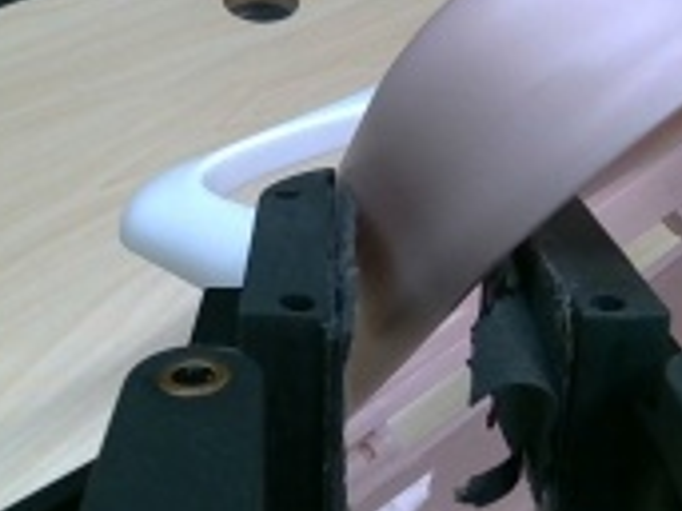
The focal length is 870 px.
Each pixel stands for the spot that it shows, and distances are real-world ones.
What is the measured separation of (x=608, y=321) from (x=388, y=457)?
0.15 meters

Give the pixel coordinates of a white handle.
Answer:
[221, 189]

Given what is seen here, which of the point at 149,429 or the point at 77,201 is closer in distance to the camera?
the point at 149,429

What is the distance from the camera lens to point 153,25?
1.730ft

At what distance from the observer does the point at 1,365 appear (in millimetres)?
368

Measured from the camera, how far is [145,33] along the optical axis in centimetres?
52.1

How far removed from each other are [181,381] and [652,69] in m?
0.05

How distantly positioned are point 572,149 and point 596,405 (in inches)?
0.97

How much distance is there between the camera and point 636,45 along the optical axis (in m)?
0.08

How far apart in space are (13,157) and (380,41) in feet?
0.77

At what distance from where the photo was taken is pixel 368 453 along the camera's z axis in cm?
22.0

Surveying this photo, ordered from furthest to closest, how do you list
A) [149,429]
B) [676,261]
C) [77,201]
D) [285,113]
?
[285,113]
[77,201]
[676,261]
[149,429]

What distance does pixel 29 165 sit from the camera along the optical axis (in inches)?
17.41

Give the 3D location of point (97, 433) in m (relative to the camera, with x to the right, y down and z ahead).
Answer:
(-0.098, 0.071, 0.353)

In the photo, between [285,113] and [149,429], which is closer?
[149,429]

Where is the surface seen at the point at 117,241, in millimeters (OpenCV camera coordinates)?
(-108, -7, 416)

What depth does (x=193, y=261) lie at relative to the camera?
205mm

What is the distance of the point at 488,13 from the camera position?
0.09 meters
